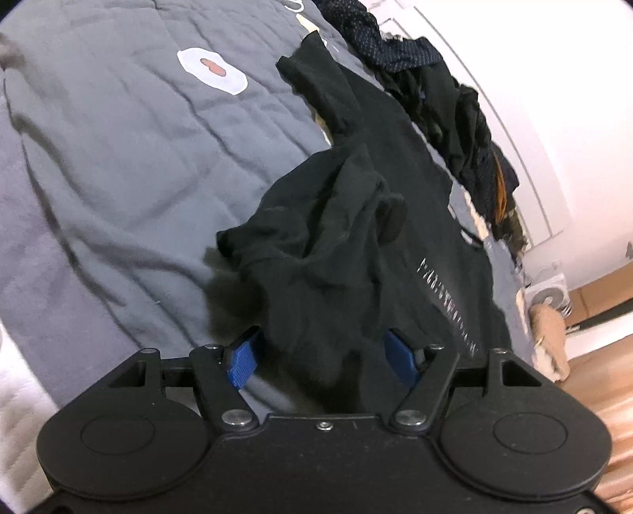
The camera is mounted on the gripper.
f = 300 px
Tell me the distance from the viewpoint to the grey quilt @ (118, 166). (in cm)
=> 11.9 cm
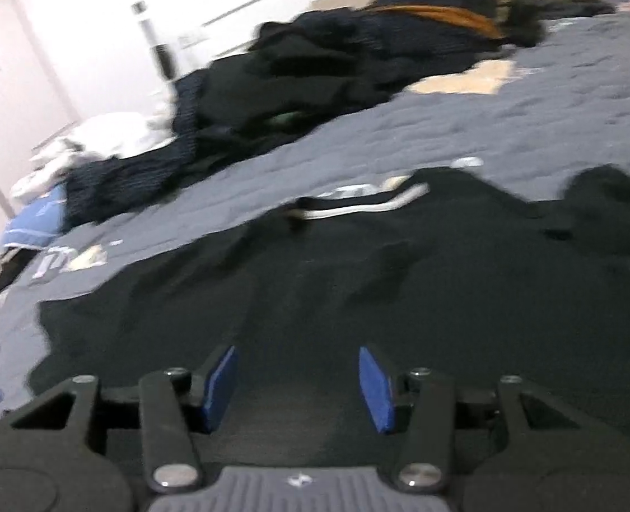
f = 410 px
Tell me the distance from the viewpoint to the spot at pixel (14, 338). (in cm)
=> 51.9 cm
